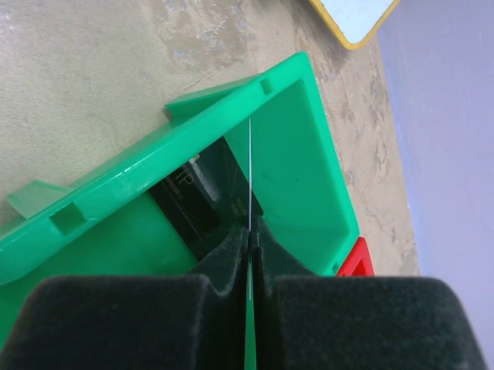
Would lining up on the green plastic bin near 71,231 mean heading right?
No
